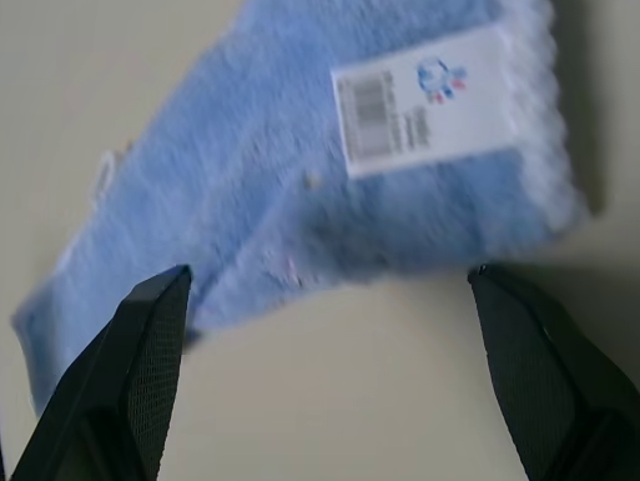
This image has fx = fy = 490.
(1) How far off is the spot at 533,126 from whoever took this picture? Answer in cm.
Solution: 11.4
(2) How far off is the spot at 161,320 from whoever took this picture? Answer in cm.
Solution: 10.5
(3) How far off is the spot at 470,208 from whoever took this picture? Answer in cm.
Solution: 12.6
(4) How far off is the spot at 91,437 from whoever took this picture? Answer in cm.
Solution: 7.8
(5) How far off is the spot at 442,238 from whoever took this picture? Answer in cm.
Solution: 13.1
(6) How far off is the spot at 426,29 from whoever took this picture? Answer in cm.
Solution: 12.9
